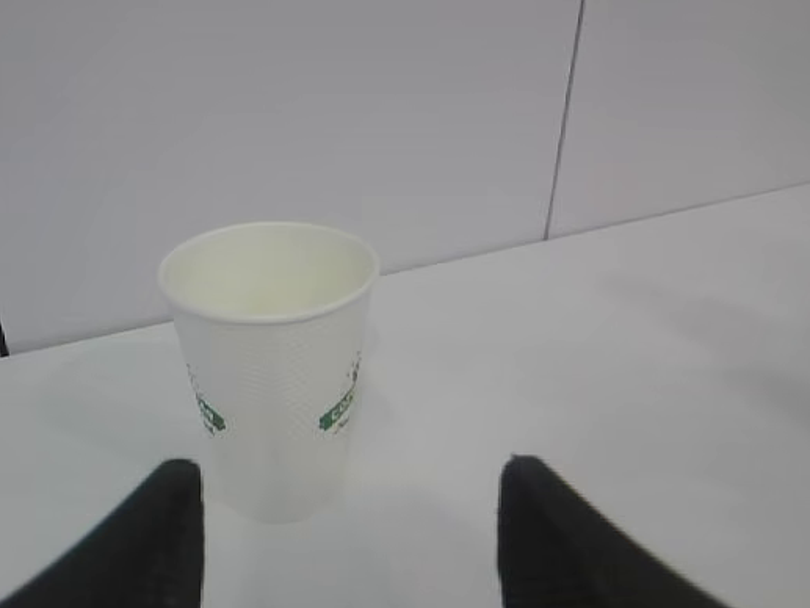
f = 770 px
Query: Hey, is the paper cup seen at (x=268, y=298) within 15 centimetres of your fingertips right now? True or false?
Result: false
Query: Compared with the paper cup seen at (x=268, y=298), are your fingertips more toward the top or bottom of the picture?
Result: bottom
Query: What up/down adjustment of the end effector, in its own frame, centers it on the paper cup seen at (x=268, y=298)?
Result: down by 5.2 centimetres
